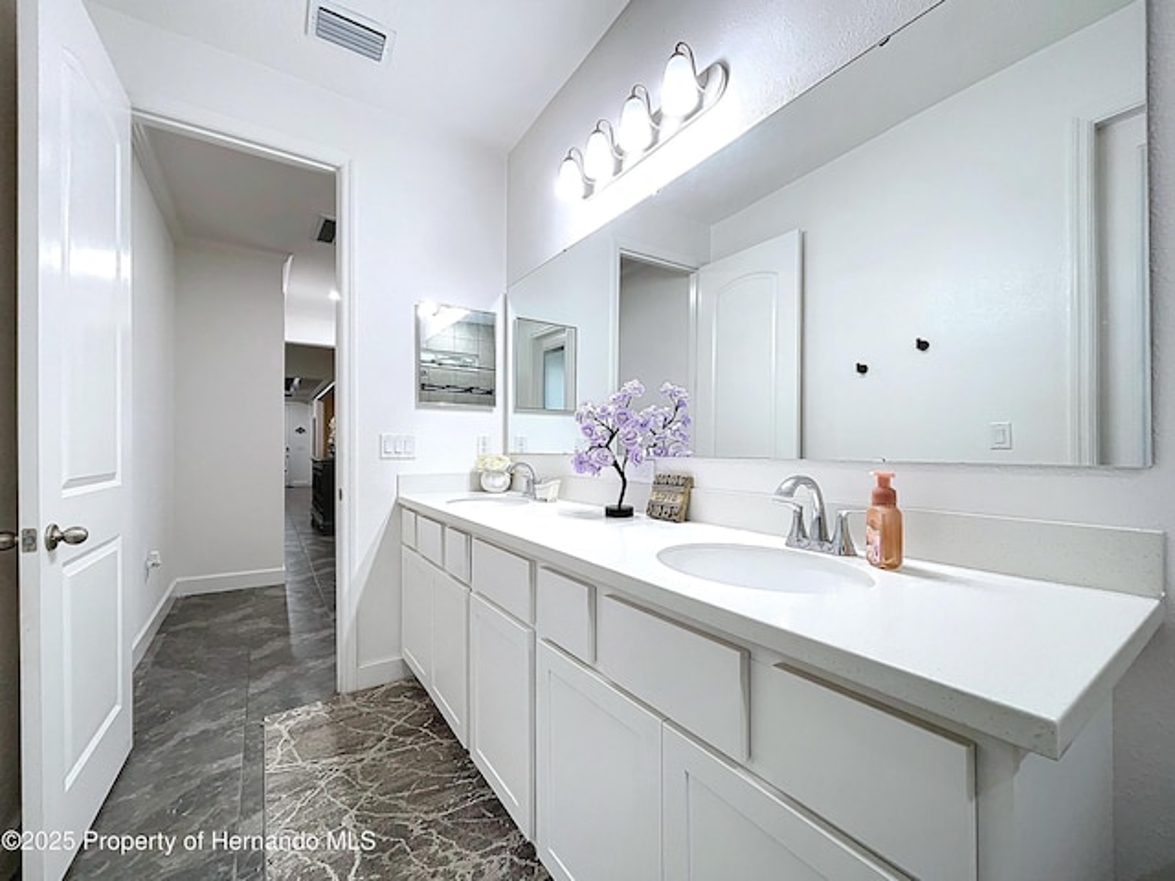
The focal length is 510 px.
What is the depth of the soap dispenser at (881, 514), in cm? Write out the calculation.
Endpoints: (884, 471), (884, 569)
True span ≈ 17.9 cm
Span in the image = 569 − 471 = 98 px
Depth = focal length × true span / span in the image = 510 × 17.9 / 98 = 93.2 cm
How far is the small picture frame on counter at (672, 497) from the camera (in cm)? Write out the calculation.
Endpoints: (673, 473), (666, 521)
True span ≈ 14.8 cm
Span in the image = √((673 − 666)² + (521 − 473)²) = 49 px
Depth = focal length × true span / span in the image = 510 × 14.8 / 49 = 154.0 cm
